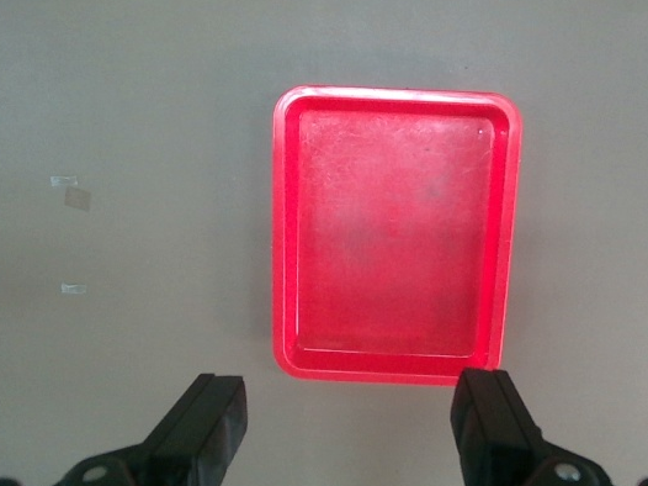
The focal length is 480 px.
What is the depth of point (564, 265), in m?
0.558
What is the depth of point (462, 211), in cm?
54.8
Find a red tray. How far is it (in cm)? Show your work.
Pixel: (396, 181)
Edges: (387, 382), (399, 90)
Size in the image = √((399 − 387)² + (382 − 90)²) = 292 px
True size ≈ 33.2 cm
Depth = focal length × true size ÷ size in the image = 480 × 33.2 ÷ 292 = 54.6 cm
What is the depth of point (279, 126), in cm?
51.4
